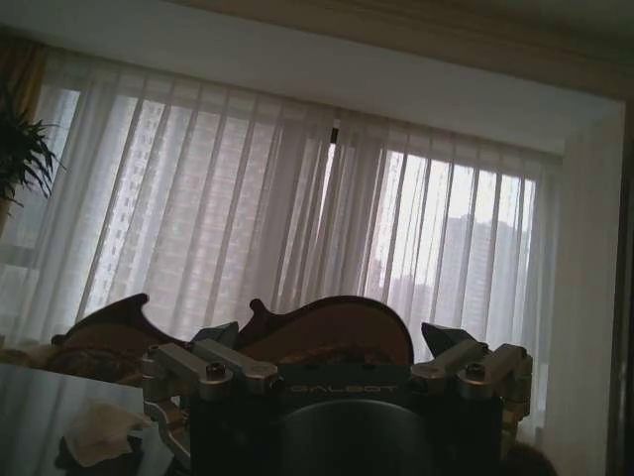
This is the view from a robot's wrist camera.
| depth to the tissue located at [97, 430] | 41 cm |
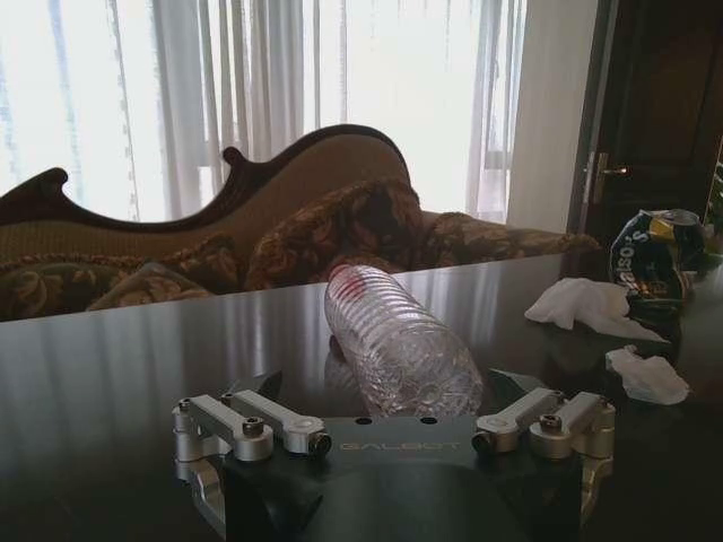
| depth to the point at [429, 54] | 260 cm |
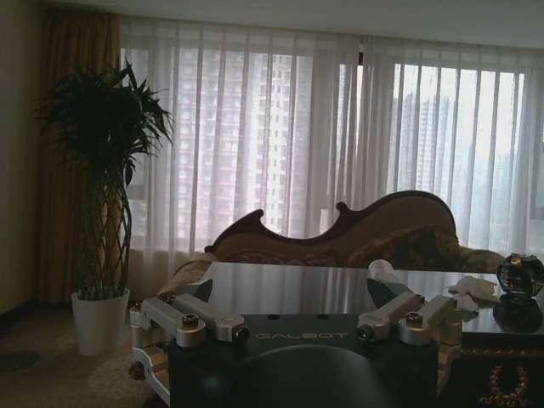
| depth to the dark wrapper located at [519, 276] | 79 cm |
